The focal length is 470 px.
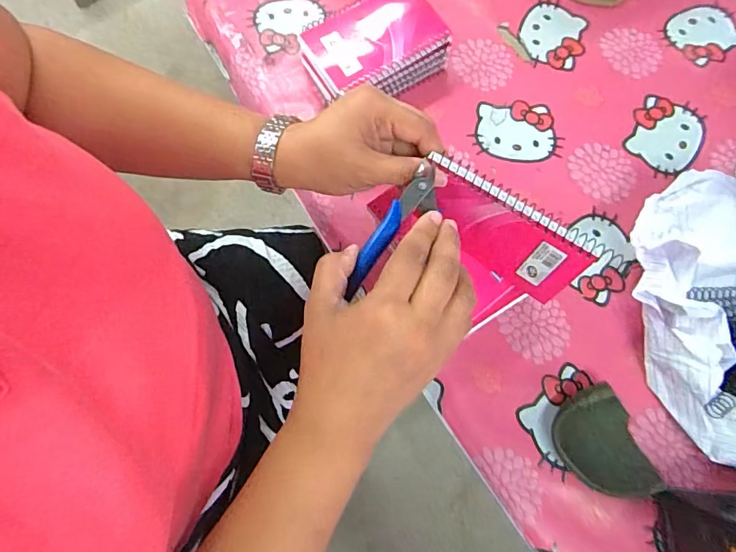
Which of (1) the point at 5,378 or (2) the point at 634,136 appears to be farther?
(2) the point at 634,136

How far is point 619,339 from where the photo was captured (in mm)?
431

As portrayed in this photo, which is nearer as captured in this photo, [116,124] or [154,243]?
[154,243]

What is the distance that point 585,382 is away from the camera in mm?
418

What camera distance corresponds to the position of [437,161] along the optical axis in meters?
0.322

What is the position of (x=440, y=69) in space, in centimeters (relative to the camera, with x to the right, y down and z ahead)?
(7.8, -22.4, 50.6)

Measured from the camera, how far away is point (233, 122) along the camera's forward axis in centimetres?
34.0

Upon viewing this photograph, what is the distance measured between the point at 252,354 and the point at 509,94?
1.262ft

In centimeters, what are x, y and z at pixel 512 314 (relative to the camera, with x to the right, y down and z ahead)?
(13.6, 3.6, 43.9)

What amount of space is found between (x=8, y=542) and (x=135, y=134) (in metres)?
0.260

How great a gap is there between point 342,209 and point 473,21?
0.880ft

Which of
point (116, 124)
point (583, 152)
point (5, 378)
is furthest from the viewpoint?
point (583, 152)

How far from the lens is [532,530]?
38.8cm

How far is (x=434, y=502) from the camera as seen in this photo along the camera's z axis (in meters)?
1.048

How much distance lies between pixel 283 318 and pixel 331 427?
0.226 meters

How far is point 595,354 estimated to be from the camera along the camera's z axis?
427 mm

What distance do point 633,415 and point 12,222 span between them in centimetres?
46.2

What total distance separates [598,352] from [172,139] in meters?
0.402

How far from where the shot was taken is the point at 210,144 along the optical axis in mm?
341

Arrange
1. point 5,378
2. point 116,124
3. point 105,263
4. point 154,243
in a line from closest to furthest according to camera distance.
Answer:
point 5,378
point 105,263
point 154,243
point 116,124

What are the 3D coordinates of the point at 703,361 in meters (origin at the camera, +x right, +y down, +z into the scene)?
(0.266, 0.068, 0.370)

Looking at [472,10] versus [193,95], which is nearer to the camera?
[193,95]

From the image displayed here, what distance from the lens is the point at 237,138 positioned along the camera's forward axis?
34.1cm
